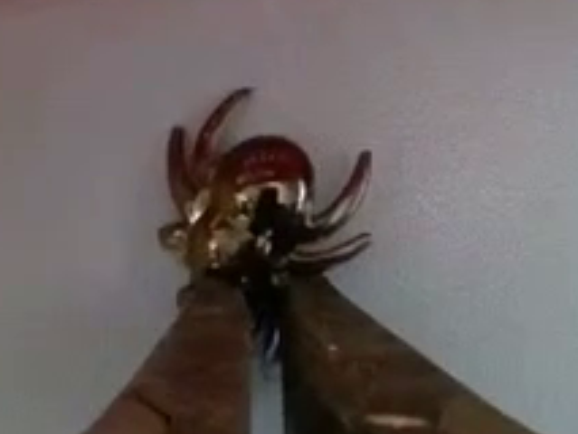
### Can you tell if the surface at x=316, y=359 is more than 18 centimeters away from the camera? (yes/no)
no

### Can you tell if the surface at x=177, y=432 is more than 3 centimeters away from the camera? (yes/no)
yes

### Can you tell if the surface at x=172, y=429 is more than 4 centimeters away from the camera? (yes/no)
yes

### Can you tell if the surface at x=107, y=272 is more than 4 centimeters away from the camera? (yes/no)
yes

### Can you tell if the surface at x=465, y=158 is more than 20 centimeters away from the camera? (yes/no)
no

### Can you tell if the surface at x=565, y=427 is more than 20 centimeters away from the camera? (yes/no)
no

